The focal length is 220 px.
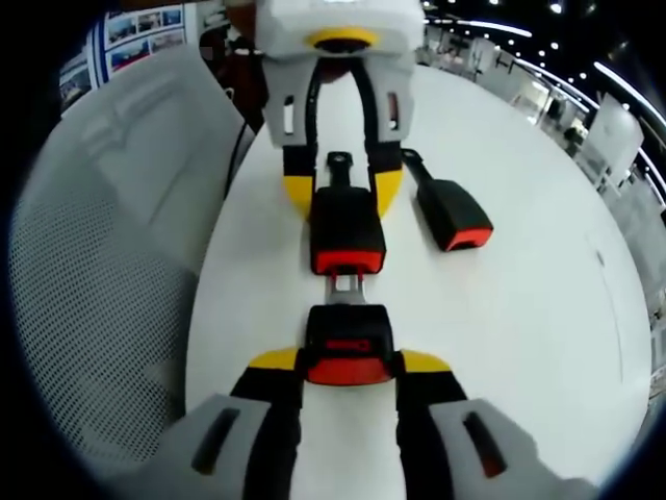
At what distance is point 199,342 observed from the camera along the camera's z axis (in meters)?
0.126

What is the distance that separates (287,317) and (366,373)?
6.5 centimetres

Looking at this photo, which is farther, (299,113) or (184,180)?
(184,180)

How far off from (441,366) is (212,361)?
14.0 centimetres

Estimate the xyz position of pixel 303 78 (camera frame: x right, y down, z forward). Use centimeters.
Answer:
(-2.1, -10.3, 9.7)

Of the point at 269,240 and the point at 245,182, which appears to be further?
the point at 245,182

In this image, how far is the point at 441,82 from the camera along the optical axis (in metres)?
0.656

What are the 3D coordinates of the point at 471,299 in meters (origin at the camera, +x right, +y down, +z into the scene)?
(0.106, 0.036, 0.152)

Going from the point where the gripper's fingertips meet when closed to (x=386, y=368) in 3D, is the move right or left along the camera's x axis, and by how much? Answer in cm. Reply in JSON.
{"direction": "right", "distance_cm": 2.1}

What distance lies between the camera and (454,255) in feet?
0.570

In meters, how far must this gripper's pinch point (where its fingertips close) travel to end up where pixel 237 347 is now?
0.073

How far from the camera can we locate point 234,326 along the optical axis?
0.443 feet

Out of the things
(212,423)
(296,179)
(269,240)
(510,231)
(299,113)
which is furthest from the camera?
(510,231)

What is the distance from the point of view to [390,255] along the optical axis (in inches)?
6.73

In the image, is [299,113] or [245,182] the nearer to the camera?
[299,113]

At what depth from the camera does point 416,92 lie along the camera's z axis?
1.526 feet

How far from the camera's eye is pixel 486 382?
11.6 centimetres

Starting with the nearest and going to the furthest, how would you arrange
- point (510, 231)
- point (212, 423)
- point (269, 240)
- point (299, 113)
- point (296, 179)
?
1. point (212, 423)
2. point (299, 113)
3. point (296, 179)
4. point (269, 240)
5. point (510, 231)

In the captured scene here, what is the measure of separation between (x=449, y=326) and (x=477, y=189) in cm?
18.7

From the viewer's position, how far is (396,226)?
0.614ft

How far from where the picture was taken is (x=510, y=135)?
1.285 feet

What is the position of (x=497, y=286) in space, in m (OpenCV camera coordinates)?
(0.141, 0.028, 0.159)

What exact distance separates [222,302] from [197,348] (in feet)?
0.133

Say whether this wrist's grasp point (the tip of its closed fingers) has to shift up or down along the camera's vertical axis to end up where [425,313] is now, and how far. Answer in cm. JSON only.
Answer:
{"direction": "up", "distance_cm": 2.0}

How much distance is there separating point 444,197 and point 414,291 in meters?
0.086

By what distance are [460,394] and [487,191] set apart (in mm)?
261

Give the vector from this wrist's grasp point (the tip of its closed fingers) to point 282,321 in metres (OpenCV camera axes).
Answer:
(-0.043, -0.017, 0.015)
